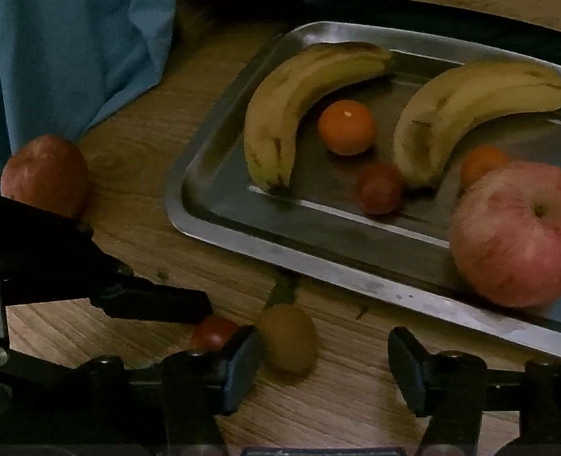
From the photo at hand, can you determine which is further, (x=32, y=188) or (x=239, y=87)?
(x=239, y=87)

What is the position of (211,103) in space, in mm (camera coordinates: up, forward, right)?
(95, 301, -53)

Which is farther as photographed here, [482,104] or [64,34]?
[64,34]

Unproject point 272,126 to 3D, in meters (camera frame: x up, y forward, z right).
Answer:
(0.056, 0.225, -0.005)

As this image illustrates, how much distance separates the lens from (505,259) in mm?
134

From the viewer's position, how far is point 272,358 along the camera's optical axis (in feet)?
0.551

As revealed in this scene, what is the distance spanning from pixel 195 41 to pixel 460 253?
328mm

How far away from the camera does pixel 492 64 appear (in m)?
0.208

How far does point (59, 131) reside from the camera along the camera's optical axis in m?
0.301

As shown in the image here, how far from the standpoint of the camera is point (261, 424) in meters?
0.165

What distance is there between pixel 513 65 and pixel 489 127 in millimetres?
43

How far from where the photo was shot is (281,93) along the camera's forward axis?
234 mm

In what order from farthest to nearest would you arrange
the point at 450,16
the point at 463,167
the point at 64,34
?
1. the point at 64,34
2. the point at 450,16
3. the point at 463,167

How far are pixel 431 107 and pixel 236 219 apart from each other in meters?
0.124

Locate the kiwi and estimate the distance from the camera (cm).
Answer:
(288,337), 16.7 cm

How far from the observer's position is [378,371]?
168 mm

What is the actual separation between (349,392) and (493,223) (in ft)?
0.302

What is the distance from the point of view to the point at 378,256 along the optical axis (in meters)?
0.198
